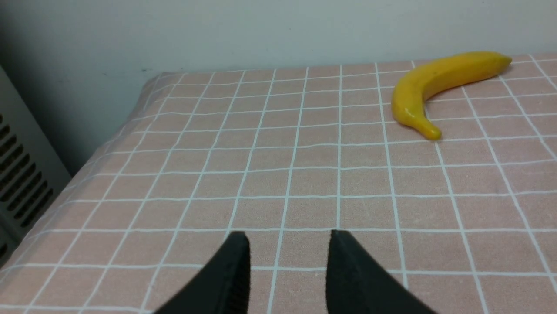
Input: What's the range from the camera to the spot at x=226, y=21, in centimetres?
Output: Maybe 56.0 cm.
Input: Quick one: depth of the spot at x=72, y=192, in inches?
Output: It's 16.1 in away.
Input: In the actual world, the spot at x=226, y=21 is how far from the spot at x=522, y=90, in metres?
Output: My estimate is 0.388 m.
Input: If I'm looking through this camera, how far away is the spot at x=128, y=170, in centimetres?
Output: 42.6 cm, roughly.
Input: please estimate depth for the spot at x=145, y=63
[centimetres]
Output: Estimated at 62.4 cm.
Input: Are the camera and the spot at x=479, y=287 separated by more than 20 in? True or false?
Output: False.
